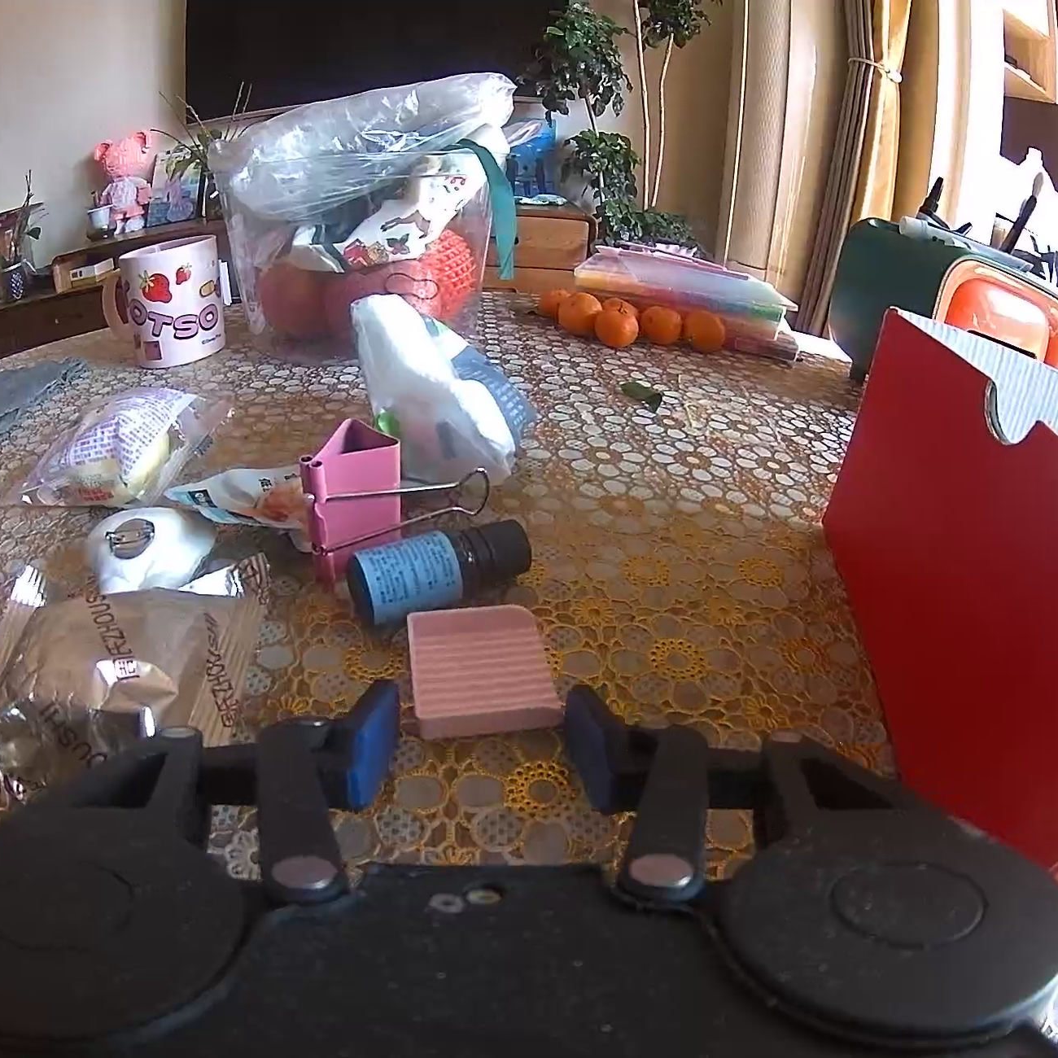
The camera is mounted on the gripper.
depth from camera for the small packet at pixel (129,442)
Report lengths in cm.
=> 22.9 cm.
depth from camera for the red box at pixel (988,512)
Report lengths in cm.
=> 12.5 cm.
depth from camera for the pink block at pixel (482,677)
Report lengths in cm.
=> 16.1 cm.
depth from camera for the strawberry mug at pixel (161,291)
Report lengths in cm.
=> 37.6 cm.
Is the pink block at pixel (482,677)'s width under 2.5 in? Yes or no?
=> Yes.
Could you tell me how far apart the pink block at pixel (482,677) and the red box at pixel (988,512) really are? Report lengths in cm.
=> 15.1 cm.
